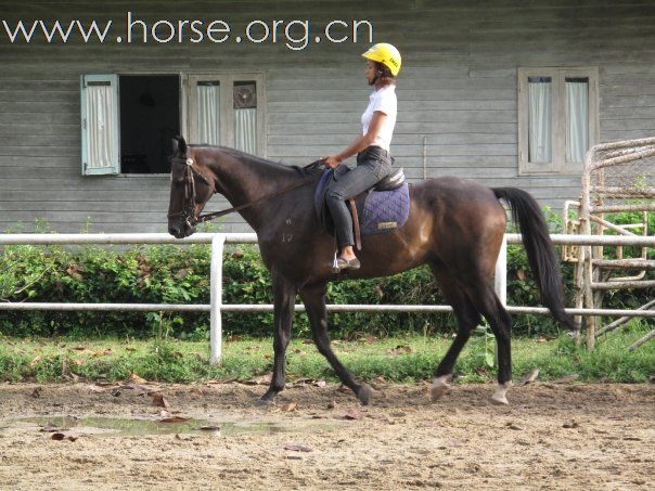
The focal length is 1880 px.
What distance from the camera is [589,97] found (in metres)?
28.2

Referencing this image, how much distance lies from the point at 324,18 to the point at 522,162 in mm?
3670

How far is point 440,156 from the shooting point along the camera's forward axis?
1113 inches

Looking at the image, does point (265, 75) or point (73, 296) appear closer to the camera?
point (73, 296)

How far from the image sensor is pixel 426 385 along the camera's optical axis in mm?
15748

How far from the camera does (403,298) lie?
21.3m

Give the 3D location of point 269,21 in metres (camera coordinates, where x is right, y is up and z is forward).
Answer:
(-0.88, 3.39, 28.31)

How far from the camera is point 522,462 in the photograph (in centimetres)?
1055

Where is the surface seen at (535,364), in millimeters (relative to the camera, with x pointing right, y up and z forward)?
(1809, -1039, 16340)

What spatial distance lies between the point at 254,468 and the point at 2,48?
19.1m

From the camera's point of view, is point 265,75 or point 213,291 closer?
point 213,291

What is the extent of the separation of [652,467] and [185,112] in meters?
19.1

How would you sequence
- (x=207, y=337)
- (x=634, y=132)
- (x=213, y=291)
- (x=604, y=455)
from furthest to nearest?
1. (x=634, y=132)
2. (x=207, y=337)
3. (x=213, y=291)
4. (x=604, y=455)

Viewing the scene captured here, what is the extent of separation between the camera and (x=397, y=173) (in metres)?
15.0

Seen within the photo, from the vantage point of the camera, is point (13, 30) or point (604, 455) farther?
point (13, 30)

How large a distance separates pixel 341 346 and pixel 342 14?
29.7 feet

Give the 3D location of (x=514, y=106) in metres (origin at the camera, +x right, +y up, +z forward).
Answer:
(2.82, 2.09, 28.29)

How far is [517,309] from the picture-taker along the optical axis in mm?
16011

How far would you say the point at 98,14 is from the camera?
93.3 feet

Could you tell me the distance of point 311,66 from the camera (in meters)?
28.3

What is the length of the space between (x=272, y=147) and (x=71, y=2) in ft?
12.4

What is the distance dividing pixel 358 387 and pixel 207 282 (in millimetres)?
7281

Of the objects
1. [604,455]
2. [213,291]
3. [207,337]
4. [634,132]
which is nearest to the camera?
[604,455]
